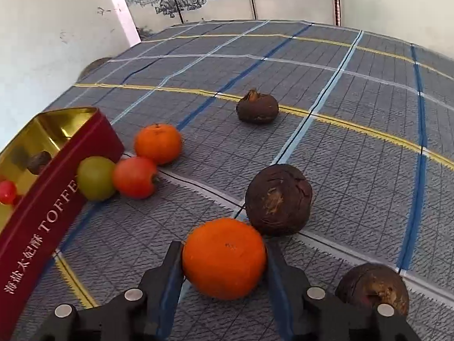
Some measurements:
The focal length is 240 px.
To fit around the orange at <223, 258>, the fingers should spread 3.9 cm.
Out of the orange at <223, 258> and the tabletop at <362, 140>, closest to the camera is the orange.
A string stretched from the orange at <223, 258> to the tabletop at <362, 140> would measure 14.4 cm.
